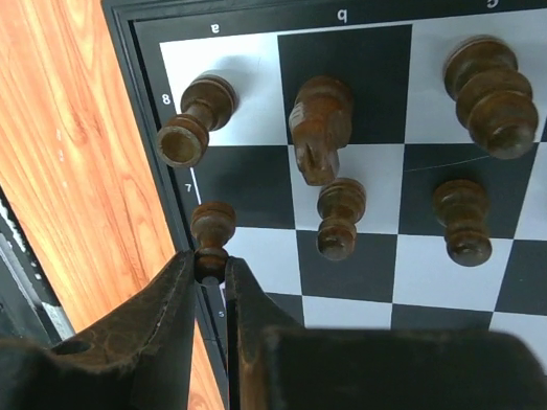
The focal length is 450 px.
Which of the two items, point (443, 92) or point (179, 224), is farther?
point (179, 224)

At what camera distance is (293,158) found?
0.150m

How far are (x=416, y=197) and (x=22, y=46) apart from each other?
15.5 cm

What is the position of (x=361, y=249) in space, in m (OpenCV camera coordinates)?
(0.032, 0.016, 0.168)

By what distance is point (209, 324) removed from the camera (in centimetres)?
21.1

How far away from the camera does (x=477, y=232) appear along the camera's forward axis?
13.0cm

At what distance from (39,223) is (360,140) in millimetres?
174

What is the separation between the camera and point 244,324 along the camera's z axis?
3.35 inches

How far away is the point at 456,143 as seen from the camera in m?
0.137

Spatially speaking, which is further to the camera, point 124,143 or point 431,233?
point 124,143

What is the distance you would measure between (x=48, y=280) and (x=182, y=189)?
143 millimetres

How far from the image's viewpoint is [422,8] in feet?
0.385

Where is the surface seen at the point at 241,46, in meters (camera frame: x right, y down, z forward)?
(-0.010, -0.046, 0.130)

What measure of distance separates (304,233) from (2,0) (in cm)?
14.0

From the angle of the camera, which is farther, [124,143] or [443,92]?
[124,143]

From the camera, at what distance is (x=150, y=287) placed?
4.22 inches

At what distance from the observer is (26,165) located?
0.202 m
